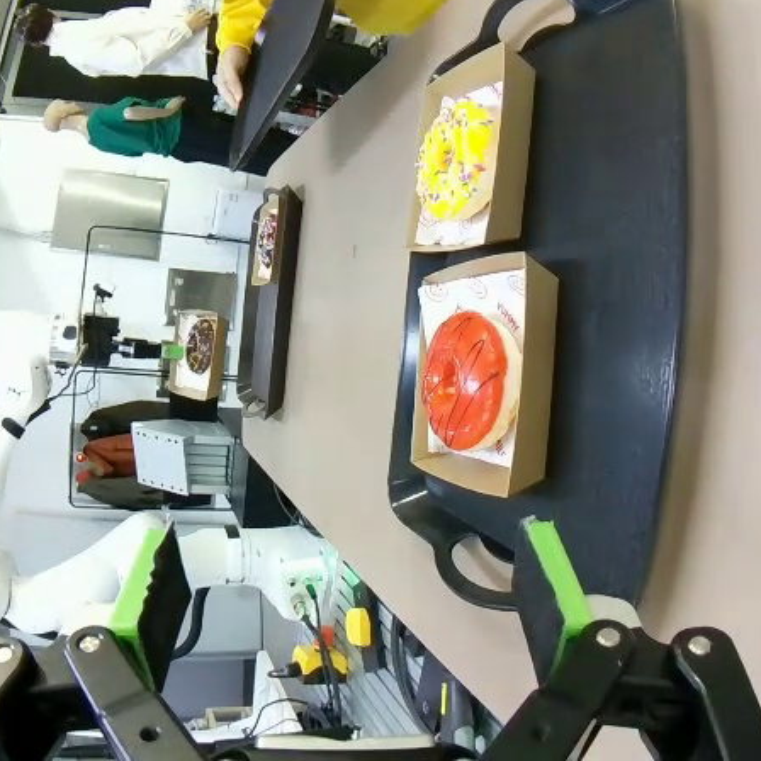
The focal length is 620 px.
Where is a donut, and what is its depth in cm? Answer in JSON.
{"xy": [471, 388], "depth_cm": 38.9}
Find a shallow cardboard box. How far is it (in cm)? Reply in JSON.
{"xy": [490, 479], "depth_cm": 37.0}
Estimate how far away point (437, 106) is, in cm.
47.4
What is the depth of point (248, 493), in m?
1.90
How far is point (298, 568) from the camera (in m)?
1.10
